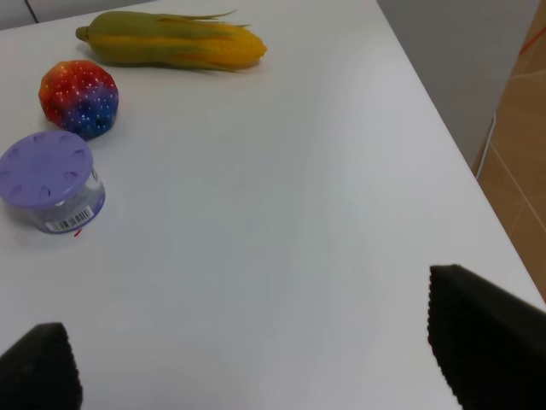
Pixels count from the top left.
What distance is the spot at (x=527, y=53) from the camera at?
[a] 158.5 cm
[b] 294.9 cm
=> a
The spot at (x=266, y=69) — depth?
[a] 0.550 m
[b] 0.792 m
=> a
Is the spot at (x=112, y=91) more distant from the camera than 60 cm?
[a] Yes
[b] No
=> b
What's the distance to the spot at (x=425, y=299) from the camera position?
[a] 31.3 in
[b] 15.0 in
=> b
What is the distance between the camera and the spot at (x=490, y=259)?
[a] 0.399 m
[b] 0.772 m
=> a
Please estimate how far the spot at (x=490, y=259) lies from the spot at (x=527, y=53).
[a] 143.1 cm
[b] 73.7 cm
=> a
